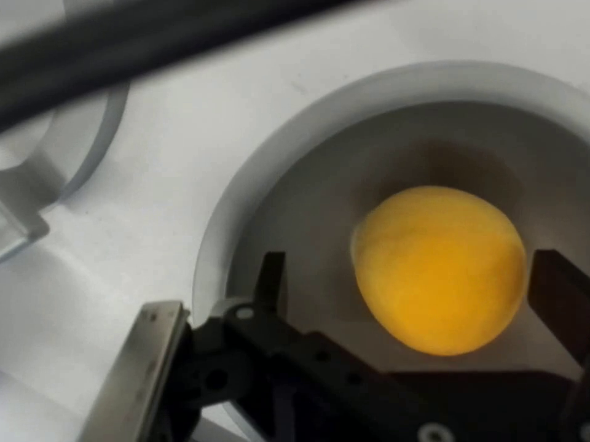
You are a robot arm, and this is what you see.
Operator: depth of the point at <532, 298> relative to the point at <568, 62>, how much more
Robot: 2.7 cm
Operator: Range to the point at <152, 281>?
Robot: 15.3 cm
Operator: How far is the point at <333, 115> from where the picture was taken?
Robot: 13.6 cm
